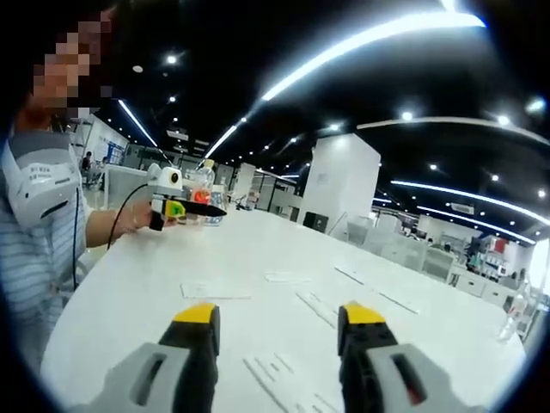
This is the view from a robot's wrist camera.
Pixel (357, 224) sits 8.7 ft from the camera.
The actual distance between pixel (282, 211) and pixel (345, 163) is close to 8.5 ft.
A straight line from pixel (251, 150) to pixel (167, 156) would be 9.7 ft long.
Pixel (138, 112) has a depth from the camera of 11.1 ft.
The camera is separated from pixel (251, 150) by 18.1 ft.
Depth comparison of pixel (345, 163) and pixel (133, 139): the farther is pixel (133, 139).
